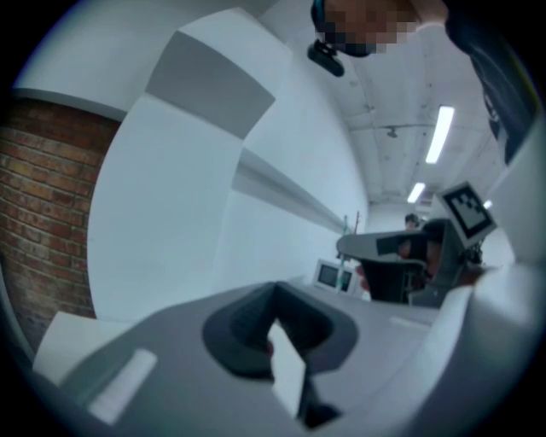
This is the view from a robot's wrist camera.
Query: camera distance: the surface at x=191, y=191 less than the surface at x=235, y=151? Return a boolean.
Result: True
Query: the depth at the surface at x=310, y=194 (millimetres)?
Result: 875
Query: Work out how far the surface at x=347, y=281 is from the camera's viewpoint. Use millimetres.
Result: 804
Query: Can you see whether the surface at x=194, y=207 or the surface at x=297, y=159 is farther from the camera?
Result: surface at x=297, y=159
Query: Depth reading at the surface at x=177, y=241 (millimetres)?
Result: 324
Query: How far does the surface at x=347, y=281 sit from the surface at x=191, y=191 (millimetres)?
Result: 1054
